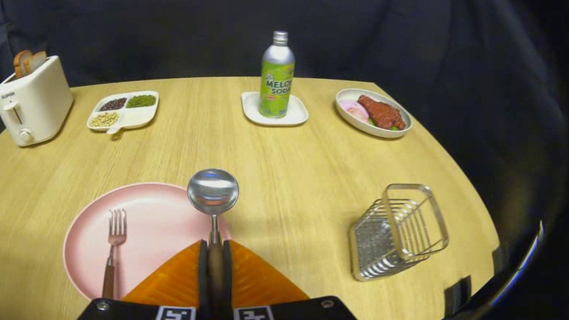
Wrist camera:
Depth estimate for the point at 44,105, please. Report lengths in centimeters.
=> 29.2
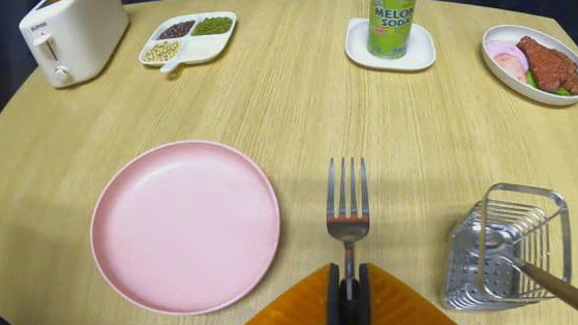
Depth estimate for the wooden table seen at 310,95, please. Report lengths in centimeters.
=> 43.4
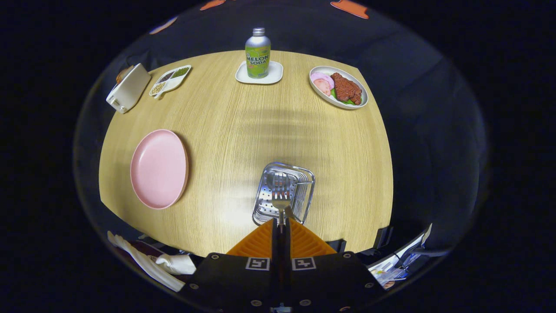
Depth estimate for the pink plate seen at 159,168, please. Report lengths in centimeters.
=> 24.9
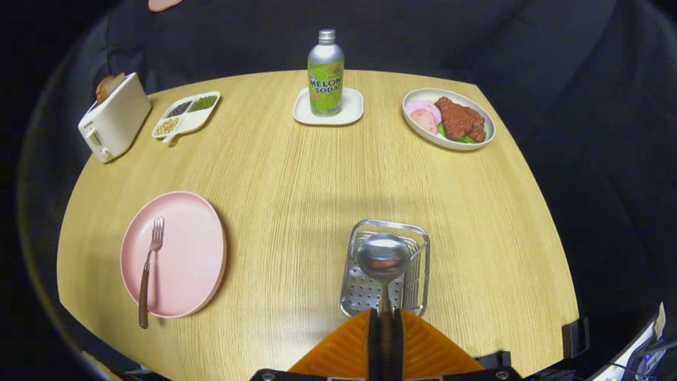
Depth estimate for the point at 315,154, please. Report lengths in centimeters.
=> 41.3
